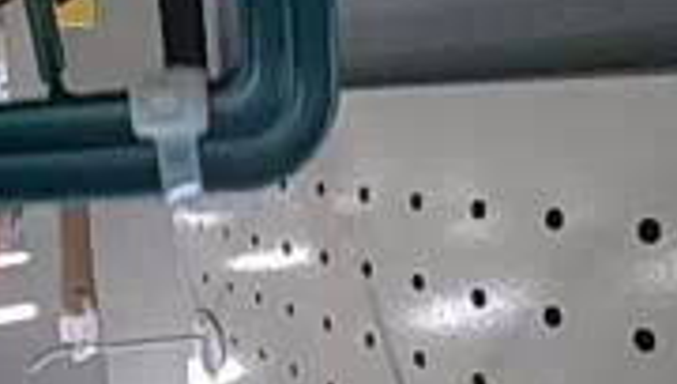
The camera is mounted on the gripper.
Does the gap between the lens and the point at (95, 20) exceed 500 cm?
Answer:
Nope
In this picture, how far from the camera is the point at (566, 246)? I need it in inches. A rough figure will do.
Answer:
The camera is 10 in from the point at (566, 246).
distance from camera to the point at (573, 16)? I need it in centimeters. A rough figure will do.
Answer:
About 28 cm from the camera.
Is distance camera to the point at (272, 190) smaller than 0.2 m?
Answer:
Nope
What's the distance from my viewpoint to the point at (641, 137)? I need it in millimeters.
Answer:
It's 226 mm away.
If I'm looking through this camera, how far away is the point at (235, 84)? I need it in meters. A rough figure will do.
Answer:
0.09 m or so.
